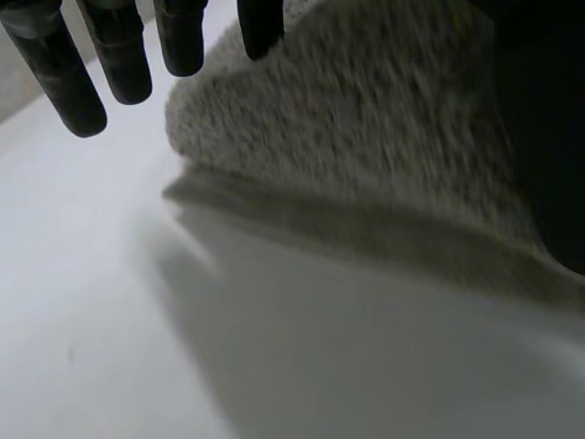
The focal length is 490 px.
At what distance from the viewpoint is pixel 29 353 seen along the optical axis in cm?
20.4

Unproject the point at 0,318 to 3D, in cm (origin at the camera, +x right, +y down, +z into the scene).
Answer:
(-14.3, 4.8, 22.9)

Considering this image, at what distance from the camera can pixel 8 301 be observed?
9.36 inches

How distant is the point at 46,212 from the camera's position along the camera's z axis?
0.983 ft

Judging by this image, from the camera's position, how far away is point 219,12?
0.486 meters

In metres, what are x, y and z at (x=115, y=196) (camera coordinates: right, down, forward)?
(-0.101, -0.013, 0.276)

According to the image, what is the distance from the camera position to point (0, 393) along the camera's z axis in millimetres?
192

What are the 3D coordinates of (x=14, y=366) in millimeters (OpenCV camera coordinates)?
(-120, 63, 200)

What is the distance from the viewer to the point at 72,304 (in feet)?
0.713

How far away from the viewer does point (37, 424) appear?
0.578 ft

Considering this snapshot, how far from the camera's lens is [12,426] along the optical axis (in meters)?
0.178

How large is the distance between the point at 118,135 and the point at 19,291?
0.458 ft

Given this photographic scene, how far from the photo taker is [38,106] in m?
0.553
